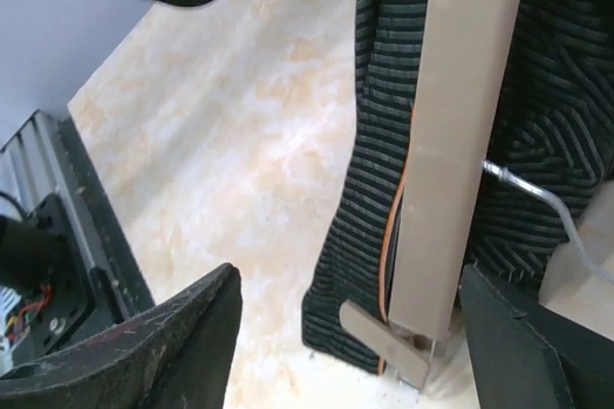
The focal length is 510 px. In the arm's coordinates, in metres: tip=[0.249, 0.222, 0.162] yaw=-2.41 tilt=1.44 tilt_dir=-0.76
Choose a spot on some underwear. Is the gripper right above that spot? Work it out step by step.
Underwear: at (594, 13)
Spot straight below the gripper: (493, 377)
Error right in the image ≈ 0.084 m
Error up in the image ≈ 0.089 m
Image right, in the arm's axes = (cos(yaw), sin(yaw)) = (cos(-2.41), sin(-2.41)) = (-0.744, -0.668)
Image up, in the arm's axes = (-sin(yaw), cos(yaw)) = (0.668, -0.744)
Move = error right * image right + error up * image up = 0.084 * (-0.744, -0.668) + 0.089 * (0.668, -0.744) = (-0.003, -0.122) m
Goal = tip + move = (0.249, 0.222) + (-0.003, -0.122) = (0.246, 0.100) m
Length of the move = sqrt((-0.003)^2 + (-0.122)^2) = 0.122 m
Lined up (within 0.02 m)? 0.122 >= 0.02, so no
